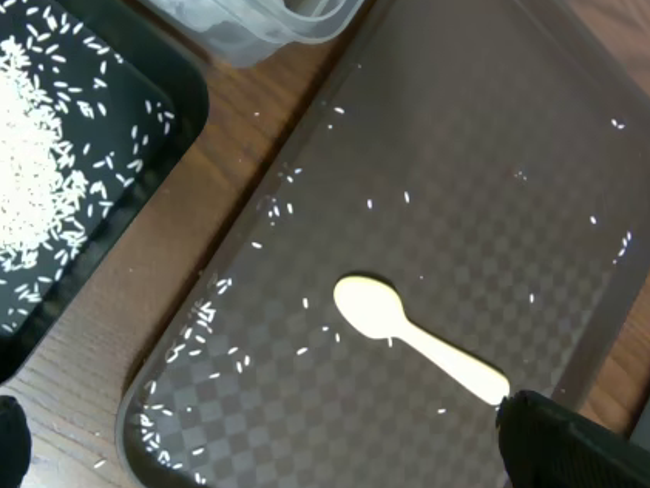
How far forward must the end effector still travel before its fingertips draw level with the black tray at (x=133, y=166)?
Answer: 19.2 centimeters
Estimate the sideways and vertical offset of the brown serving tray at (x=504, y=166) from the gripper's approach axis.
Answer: right by 17.2 centimeters / down by 3.4 centimeters
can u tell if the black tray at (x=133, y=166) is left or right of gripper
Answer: left
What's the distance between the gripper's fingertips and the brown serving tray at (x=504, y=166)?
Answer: 32.2 centimeters
